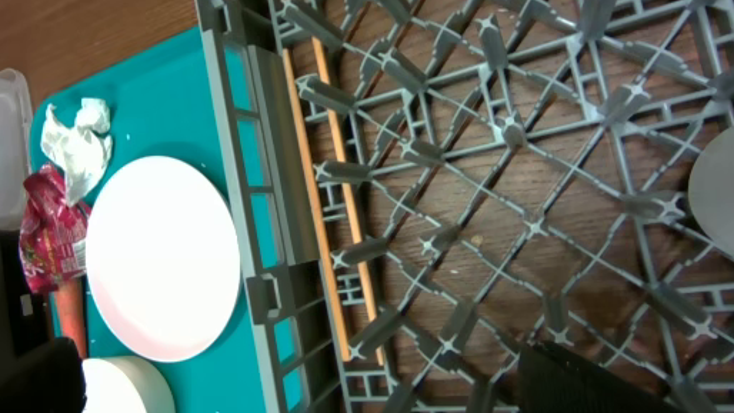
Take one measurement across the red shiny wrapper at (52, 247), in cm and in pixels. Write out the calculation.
Actual size: about 12.2 cm
Endpoints: (50, 290), (58, 173)
Apparent size = sqrt((58 - 50)^2 + (290 - 173)^2) = 117 px
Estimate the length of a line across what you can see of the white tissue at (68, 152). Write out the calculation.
Actual size: about 6.5 cm
Endpoints: (46, 155), (110, 148)
Apparent size = sqrt((110 - 46)^2 + (155 - 148)^2) = 64 px
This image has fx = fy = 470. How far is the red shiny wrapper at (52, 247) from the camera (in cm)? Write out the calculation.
Depth = focal length * actual size / apparent size = 470 * 12.2 / 117 = 49.0 cm
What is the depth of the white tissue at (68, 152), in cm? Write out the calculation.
Depth = focal length * actual size / apparent size = 470 * 6.5 / 64 = 47.7 cm
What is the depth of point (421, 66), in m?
0.328
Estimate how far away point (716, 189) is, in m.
0.231
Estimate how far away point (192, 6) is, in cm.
43.2
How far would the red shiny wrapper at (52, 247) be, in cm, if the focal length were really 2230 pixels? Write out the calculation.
Depth = focal length * actual size / apparent size = 2230 * 12.2 / 117 = 232.5 cm
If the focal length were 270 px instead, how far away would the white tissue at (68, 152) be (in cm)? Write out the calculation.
Depth = focal length * actual size / apparent size = 270 * 6.5 / 64 = 27.4 cm
